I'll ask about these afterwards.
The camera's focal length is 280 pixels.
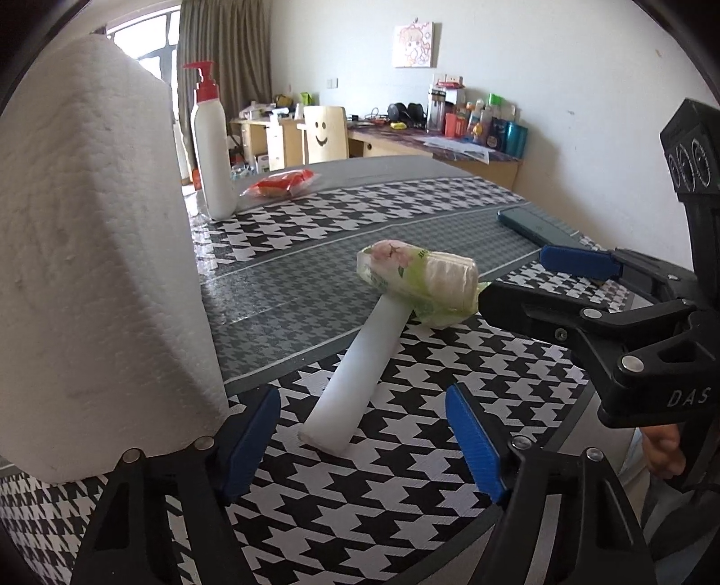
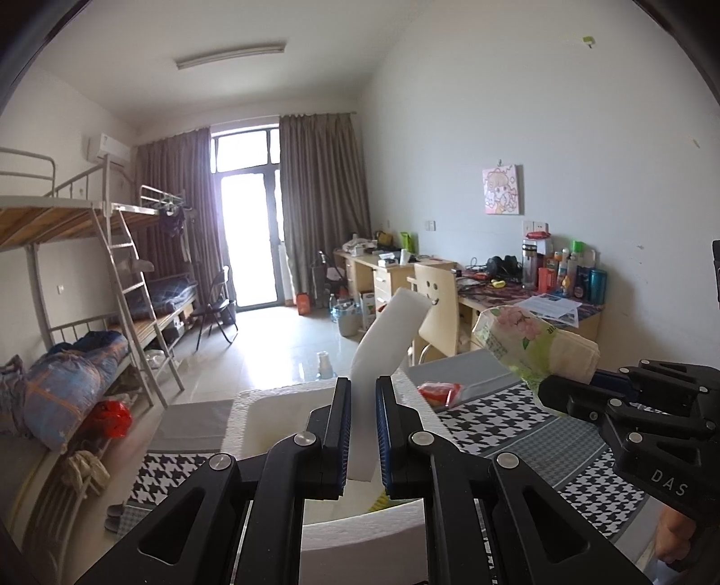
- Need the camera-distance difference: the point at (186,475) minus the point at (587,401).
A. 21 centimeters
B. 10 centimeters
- A. 21 centimeters
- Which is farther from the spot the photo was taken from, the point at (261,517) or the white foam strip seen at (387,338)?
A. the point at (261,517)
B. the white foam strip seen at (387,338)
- B. the white foam strip seen at (387,338)
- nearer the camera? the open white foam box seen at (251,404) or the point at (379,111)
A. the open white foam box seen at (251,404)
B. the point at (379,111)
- A. the open white foam box seen at (251,404)
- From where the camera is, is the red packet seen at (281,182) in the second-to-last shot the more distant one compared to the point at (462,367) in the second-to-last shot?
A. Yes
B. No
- A. Yes
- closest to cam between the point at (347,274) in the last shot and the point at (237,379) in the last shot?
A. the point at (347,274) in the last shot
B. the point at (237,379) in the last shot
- B. the point at (237,379) in the last shot
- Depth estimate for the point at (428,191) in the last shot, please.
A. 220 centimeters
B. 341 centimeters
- A. 220 centimeters
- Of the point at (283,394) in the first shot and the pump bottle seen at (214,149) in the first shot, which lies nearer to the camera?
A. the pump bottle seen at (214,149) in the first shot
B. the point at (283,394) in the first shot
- B. the point at (283,394) in the first shot
